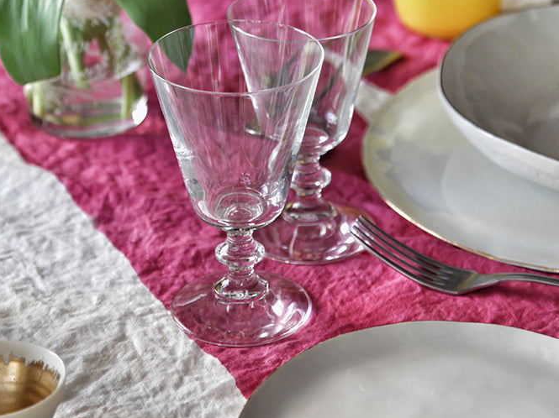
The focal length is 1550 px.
depth separation the clear wine glass at [238, 163] to the surface at [91, 201] - 11 cm.
depth separation the wine glass foot at [242, 313] to the clear glass jar at [92, 70] - 12 cm.
the clear wine glass at [238, 163]–the clear glass jar at [92, 70] distance - 18 cm.
the surface at [49, 240] depth estimate - 79 cm.
the surface at [324, 107] observed depth - 78 cm.
the surface at [413, 284] distance from lens - 75 cm.
